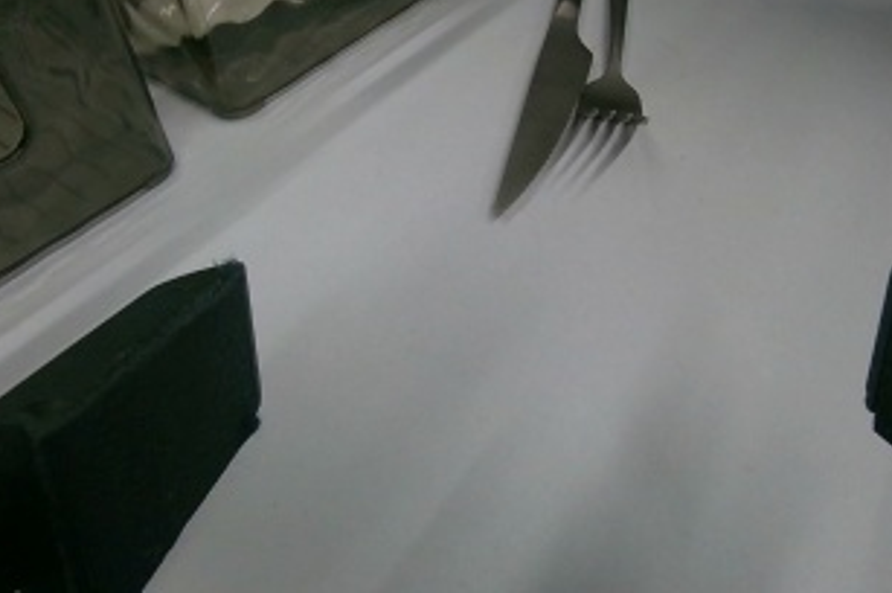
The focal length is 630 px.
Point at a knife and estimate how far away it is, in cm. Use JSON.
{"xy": [550, 85], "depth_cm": 24.2}
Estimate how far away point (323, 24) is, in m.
0.23
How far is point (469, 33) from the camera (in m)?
0.27
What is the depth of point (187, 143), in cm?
21.2
